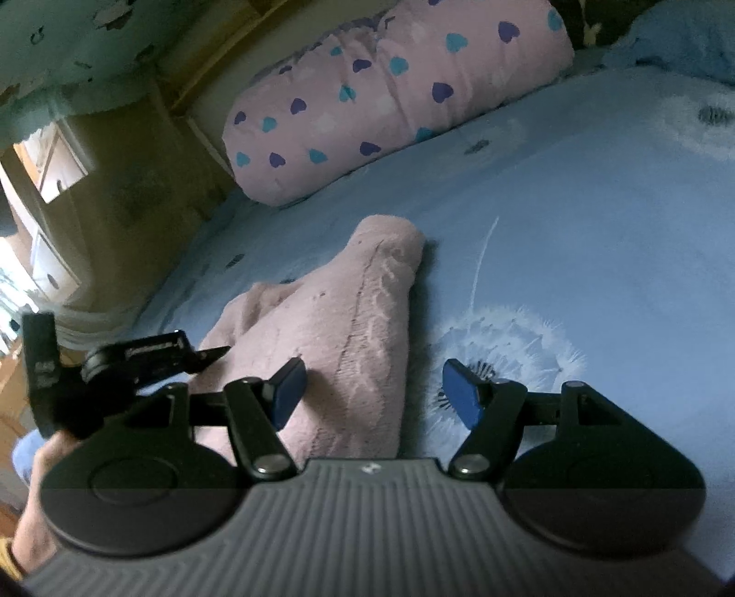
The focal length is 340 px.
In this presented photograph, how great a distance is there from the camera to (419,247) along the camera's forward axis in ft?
0.90

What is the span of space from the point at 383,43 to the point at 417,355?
631 mm

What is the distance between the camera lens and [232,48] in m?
1.00

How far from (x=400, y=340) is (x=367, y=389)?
0.04 meters

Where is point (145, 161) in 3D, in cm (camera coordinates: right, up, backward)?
(-89.2, 48.5, -105.9)

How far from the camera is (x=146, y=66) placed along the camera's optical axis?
3.290 ft

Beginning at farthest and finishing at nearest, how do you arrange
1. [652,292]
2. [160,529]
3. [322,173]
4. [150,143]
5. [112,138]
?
[150,143] → [112,138] → [322,173] → [652,292] → [160,529]

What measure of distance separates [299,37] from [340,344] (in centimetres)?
134.4

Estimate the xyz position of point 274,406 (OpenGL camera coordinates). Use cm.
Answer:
(-3.0, -3.7, -9.7)

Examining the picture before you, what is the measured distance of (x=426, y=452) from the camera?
16.0 centimetres

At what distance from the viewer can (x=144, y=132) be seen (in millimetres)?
1055

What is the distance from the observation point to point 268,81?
0.73 m

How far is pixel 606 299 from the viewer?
0.16m

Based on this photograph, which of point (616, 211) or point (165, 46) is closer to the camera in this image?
point (616, 211)

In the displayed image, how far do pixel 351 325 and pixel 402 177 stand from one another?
1.417 ft

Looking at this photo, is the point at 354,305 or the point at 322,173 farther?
the point at 322,173

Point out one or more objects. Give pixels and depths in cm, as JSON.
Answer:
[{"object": "sheet", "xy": [597, 229], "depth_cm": 20.6}]

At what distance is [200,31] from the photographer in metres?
1.01
